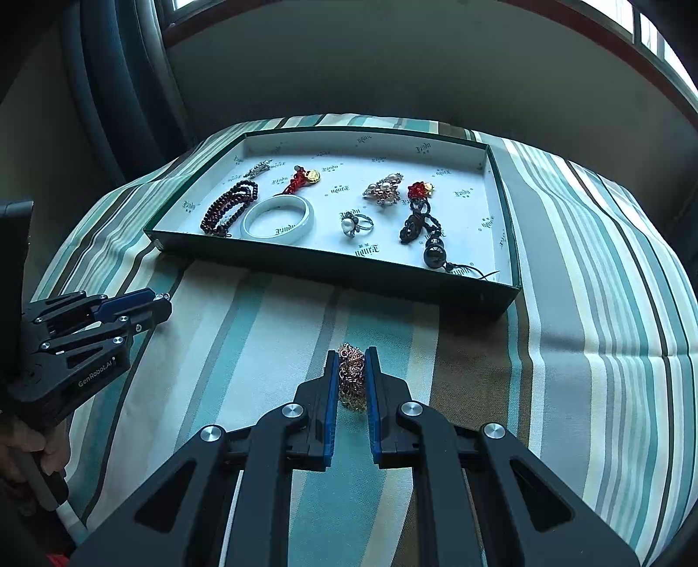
Where along the depth axis is the spot at (297, 216), counting from the camera in millimetres? 244 mm
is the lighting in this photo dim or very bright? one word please dim
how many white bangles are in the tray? there's one white bangle in the tray.
camera to the striped tablecloth at (566, 349) distance pls
[millimetres] 148 mm
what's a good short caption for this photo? gripper holding jewelry near a tray
